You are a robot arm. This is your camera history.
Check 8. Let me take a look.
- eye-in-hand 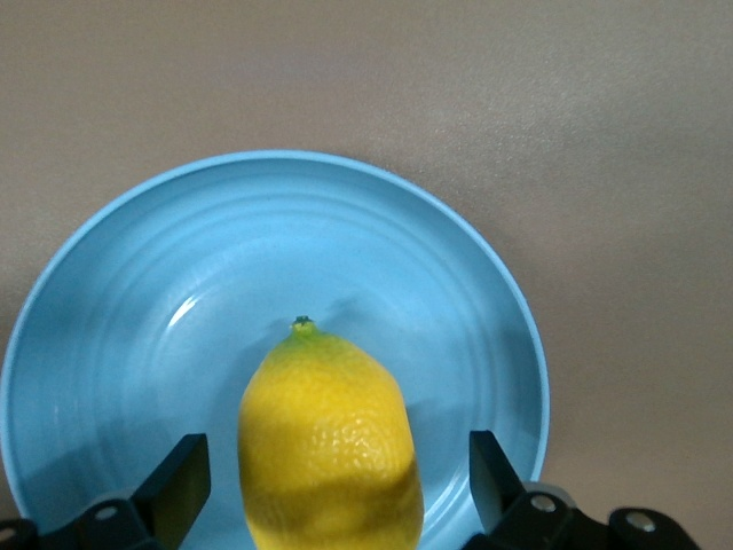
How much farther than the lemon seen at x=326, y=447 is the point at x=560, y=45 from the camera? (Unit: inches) 2.0 inches.
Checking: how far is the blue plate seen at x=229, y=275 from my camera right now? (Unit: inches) 6.5 inches.
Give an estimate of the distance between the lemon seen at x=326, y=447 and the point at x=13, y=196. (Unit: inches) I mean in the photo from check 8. 6.0 inches.
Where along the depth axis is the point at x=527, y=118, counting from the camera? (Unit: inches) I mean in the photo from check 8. 7.0 inches.
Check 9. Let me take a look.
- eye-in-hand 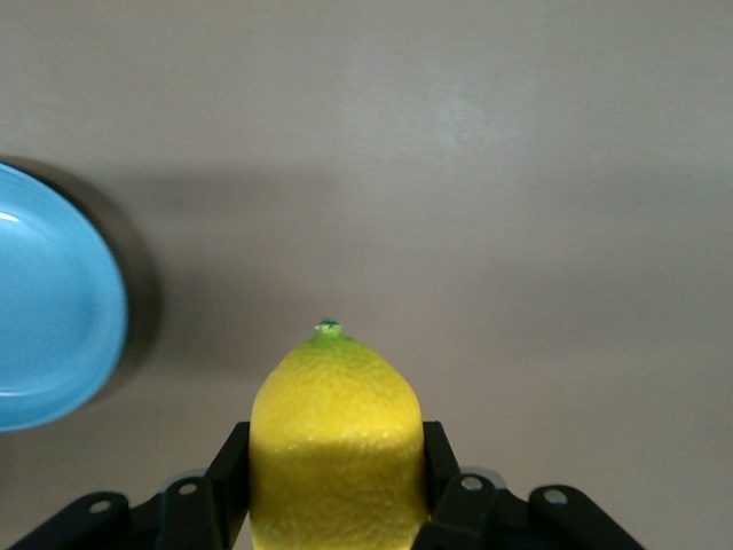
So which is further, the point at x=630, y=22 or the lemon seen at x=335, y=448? The point at x=630, y=22.
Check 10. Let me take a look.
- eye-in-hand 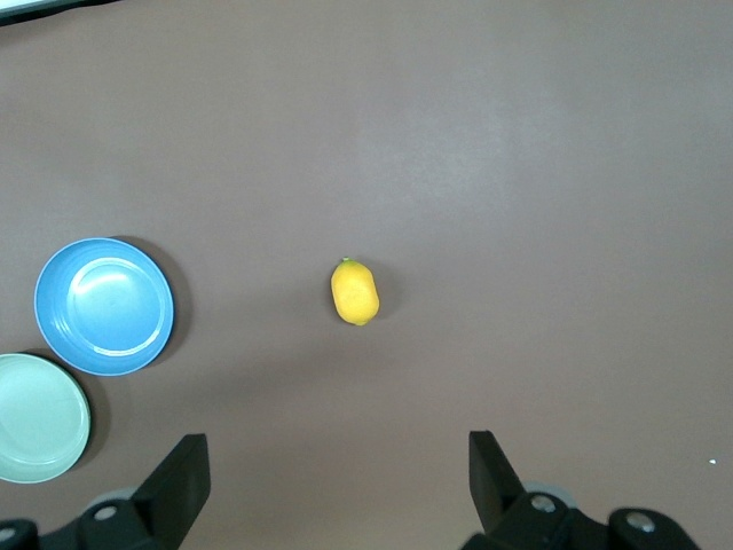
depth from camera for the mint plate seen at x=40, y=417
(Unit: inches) 25.5 inches.
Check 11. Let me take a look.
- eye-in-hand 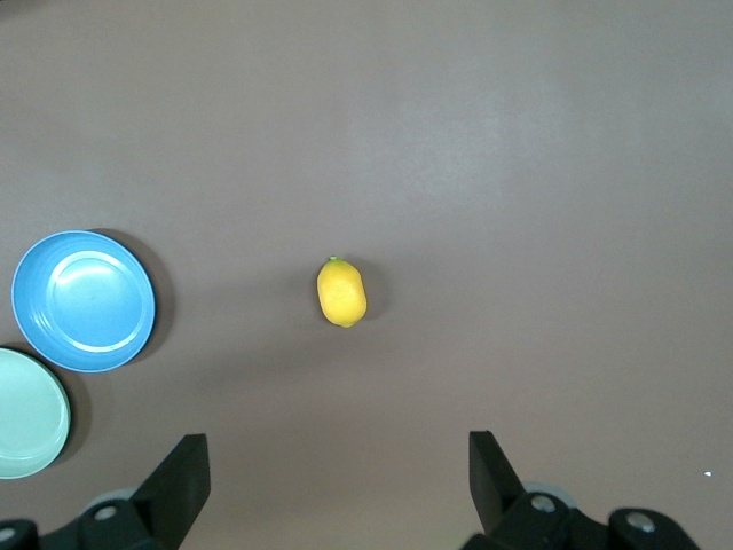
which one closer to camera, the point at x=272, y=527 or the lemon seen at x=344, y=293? The lemon seen at x=344, y=293.
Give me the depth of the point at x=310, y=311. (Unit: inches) 24.1 inches.
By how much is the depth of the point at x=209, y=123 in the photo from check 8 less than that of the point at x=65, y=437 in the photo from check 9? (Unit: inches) 7.2 inches.
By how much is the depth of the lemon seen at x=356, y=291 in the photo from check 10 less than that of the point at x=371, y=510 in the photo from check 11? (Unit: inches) 3.6 inches.
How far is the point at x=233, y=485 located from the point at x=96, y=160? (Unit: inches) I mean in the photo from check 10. 20.1 inches.
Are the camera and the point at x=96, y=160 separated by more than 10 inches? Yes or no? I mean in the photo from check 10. Yes.
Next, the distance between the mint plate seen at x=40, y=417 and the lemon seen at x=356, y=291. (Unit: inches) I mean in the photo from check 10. 20.3 inches.
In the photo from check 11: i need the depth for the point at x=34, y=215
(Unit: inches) 23.8 inches.
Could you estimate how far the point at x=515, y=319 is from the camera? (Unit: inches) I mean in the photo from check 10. 24.6 inches.
